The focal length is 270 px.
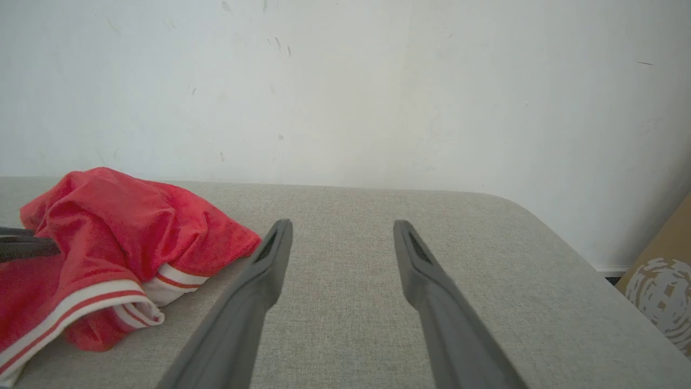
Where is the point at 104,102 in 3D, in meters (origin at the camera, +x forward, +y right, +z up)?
(0.493, -0.449, 0.171)

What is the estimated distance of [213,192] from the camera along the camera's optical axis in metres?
0.391

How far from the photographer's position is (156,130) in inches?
20.43

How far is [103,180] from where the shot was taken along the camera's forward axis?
19.0 centimetres

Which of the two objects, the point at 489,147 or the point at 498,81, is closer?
the point at 498,81

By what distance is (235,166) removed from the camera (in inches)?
21.81

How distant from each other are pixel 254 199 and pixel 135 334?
0.692 ft

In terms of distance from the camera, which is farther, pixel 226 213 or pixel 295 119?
pixel 295 119

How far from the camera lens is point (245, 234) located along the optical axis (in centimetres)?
26.3

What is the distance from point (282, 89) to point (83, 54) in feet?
1.165

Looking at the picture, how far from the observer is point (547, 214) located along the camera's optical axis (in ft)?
1.966

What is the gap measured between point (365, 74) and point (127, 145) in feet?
1.621

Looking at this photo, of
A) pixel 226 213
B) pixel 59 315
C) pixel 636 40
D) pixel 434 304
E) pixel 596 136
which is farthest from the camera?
pixel 596 136

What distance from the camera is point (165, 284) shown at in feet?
0.652

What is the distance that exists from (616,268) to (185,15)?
112.6cm

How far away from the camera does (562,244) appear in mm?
346

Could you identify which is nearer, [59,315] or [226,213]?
[59,315]

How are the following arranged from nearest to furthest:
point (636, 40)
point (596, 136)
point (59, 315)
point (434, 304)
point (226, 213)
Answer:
point (434, 304), point (59, 315), point (226, 213), point (636, 40), point (596, 136)

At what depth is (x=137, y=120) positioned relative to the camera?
1.672 feet

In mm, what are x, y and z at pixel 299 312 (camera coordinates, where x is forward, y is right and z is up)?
(214, -35, -96)

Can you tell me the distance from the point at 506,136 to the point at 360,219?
14.45 inches

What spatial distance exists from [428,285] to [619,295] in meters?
0.346

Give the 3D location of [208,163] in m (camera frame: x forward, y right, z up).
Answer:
(0.553, -0.277, 0.060)
